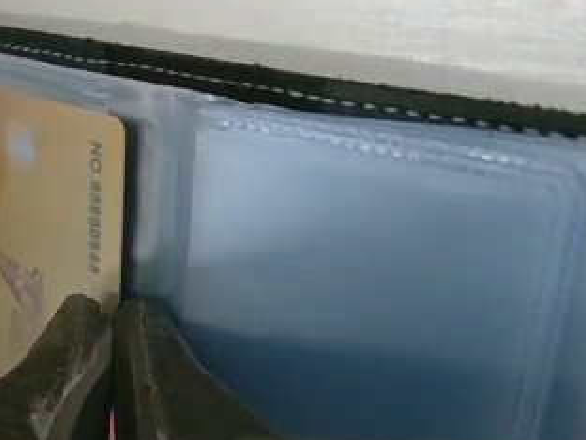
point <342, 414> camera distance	13.1 centimeters.
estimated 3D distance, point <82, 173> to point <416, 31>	6.3 centimeters.
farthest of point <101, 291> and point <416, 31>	Point <101, 291>.
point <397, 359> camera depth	12.6 centimeters.
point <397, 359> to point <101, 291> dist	5.6 centimeters.
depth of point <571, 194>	11.2 centimeters.
